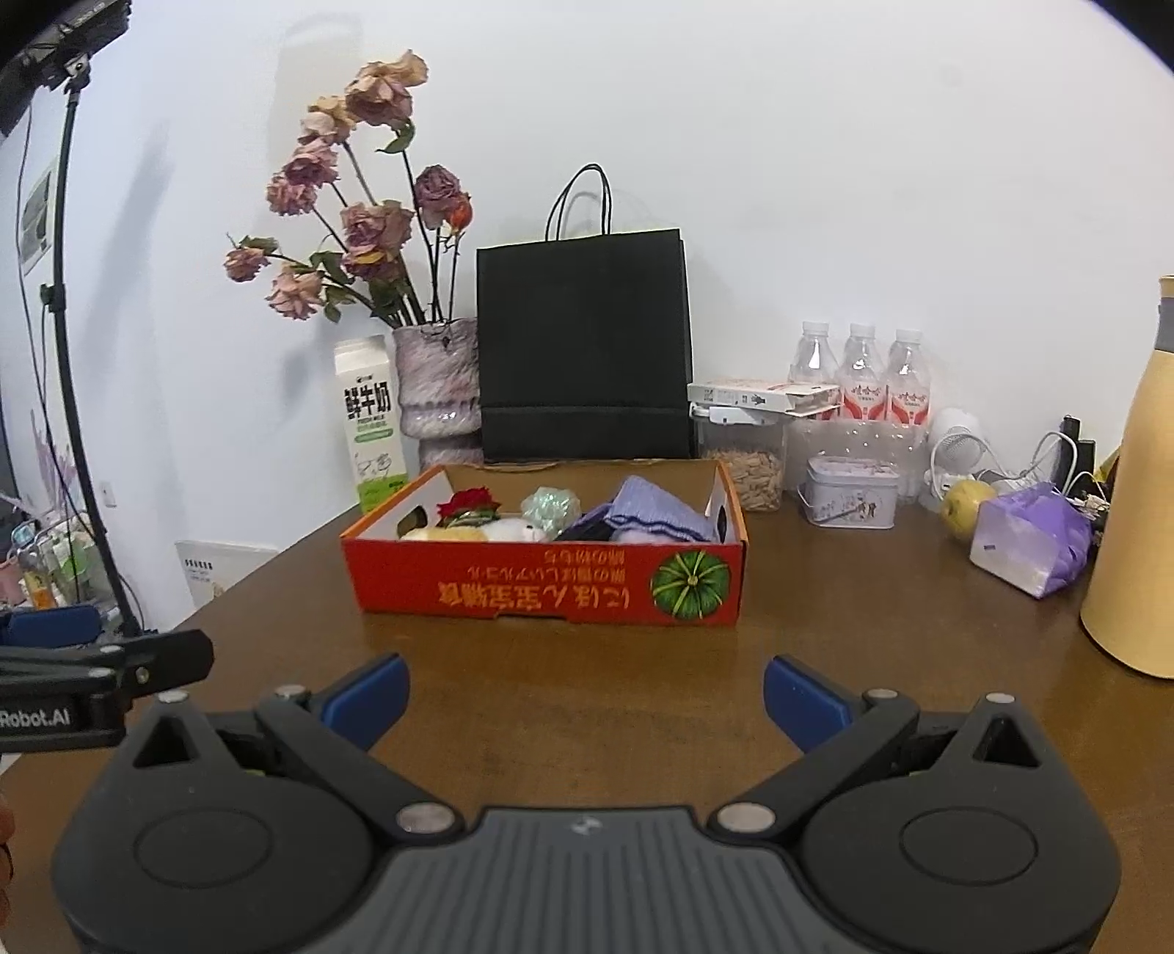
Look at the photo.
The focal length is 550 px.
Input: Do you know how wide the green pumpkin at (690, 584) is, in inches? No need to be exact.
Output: 2 in, roughly.
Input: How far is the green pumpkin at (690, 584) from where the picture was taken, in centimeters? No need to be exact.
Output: About 39 cm.
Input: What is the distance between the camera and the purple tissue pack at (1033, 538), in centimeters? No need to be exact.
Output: About 38 cm from the camera.
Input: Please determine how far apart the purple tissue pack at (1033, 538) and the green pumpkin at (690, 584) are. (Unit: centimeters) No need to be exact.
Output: They're about 34 cm apart.
